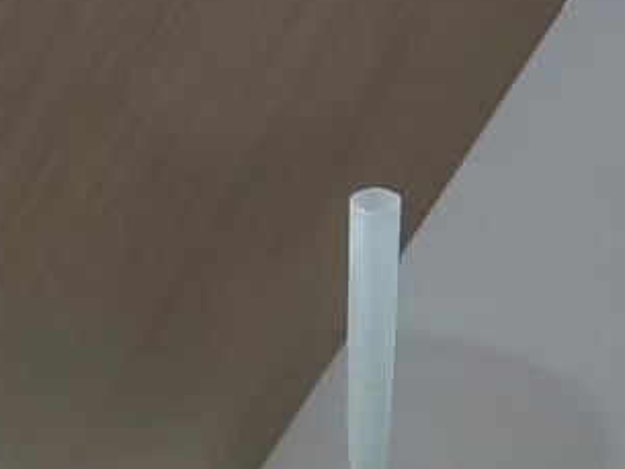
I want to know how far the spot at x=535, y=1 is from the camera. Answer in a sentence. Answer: Looking through the camera, the spot at x=535, y=1 is about 63.6 centimeters away.
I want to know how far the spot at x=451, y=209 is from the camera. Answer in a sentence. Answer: Looking through the camera, the spot at x=451, y=209 is about 69.9 centimeters away.
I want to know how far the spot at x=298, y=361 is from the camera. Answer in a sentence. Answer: Looking through the camera, the spot at x=298, y=361 is about 68.6 centimeters away.
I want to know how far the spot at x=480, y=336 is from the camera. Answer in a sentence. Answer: Looking through the camera, the spot at x=480, y=336 is about 67.4 centimeters away.
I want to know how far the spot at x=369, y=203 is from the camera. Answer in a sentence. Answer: Looking through the camera, the spot at x=369, y=203 is about 13.7 centimeters away.
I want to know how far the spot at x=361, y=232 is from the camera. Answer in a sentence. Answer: Looking through the camera, the spot at x=361, y=232 is about 13.7 centimeters away.
